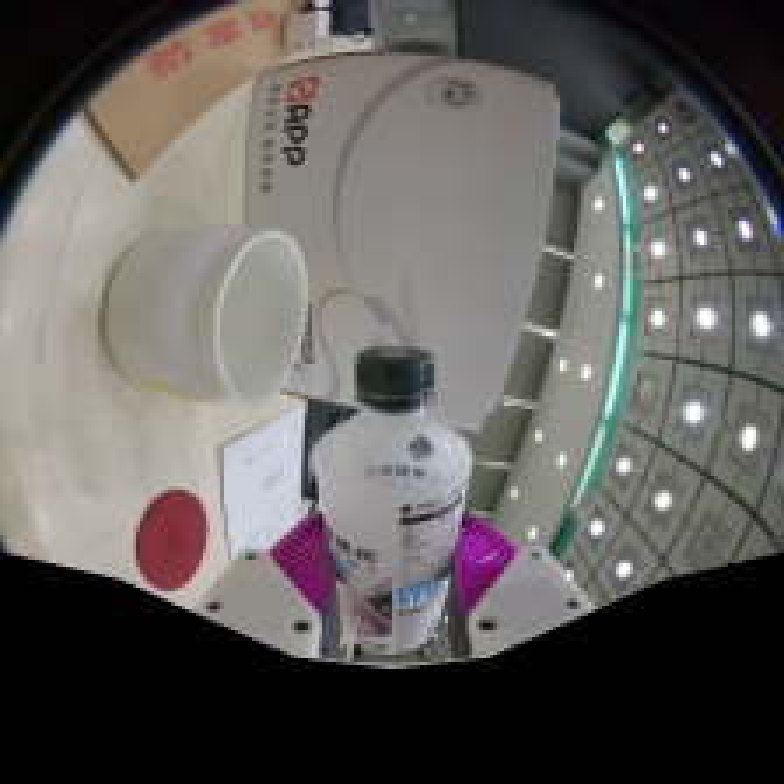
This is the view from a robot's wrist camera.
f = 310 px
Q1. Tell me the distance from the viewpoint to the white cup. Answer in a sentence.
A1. The estimated depth of the white cup from the camera is 8.8cm.

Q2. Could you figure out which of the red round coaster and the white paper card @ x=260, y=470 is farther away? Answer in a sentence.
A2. Of the red round coaster and the white paper card @ x=260, y=470, the one farther from the camera is the white paper card.

